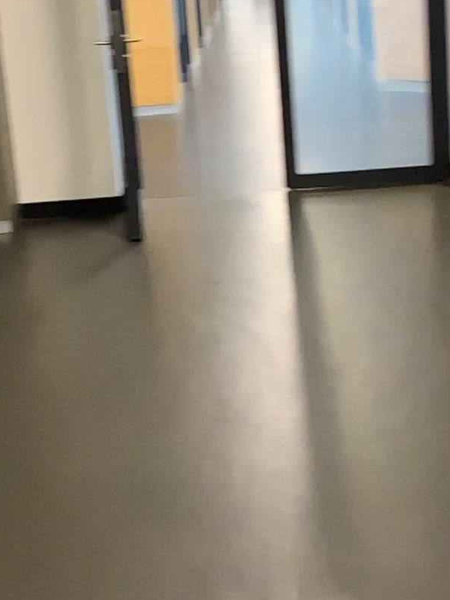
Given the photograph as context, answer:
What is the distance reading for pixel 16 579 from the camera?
10.1 feet

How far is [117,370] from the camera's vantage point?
445 centimetres

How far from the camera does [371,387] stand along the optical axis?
13.6ft

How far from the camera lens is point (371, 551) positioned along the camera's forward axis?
3119 millimetres

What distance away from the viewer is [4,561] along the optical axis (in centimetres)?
317

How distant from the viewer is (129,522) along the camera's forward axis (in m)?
3.33
